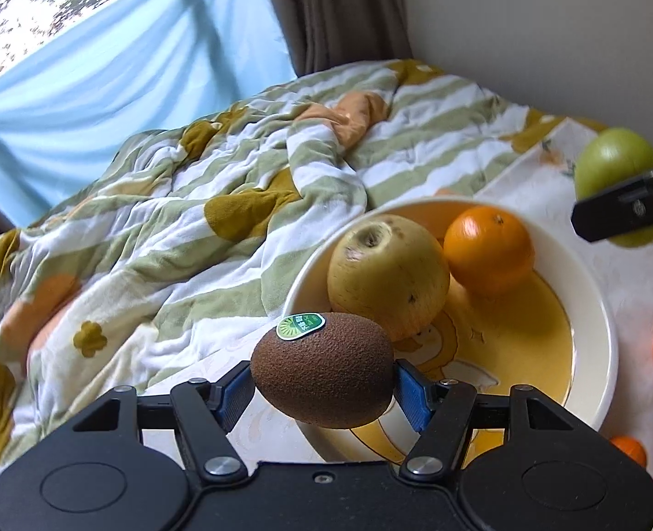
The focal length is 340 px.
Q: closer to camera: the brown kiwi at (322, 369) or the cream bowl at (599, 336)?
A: the brown kiwi
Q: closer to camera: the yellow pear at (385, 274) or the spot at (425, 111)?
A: the yellow pear at (385, 274)
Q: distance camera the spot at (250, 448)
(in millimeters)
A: about 182 millimeters
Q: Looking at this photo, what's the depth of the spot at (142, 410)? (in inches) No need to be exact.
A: about 3 inches
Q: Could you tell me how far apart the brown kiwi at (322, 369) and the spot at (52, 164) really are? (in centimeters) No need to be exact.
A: about 143 centimeters
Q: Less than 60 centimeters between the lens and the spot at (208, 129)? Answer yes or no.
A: no
